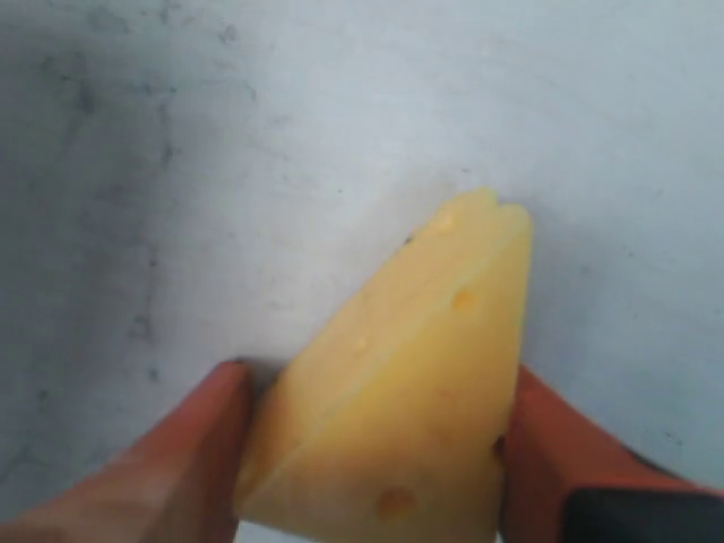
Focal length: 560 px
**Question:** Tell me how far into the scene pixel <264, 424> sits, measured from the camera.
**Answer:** 11 centimetres

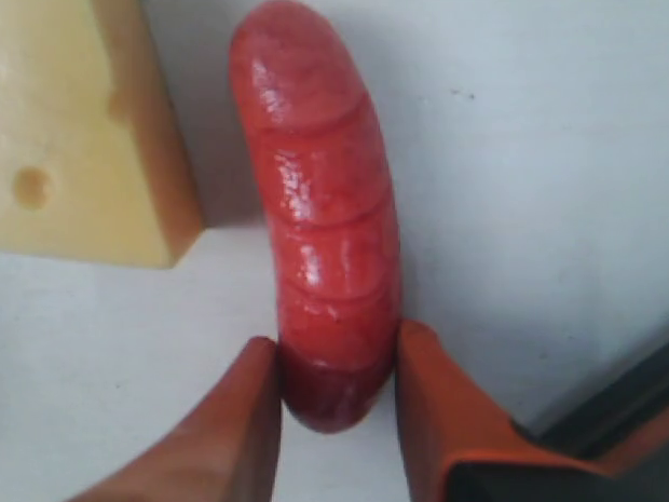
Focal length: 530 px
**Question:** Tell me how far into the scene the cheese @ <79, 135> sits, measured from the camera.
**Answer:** 10 centimetres

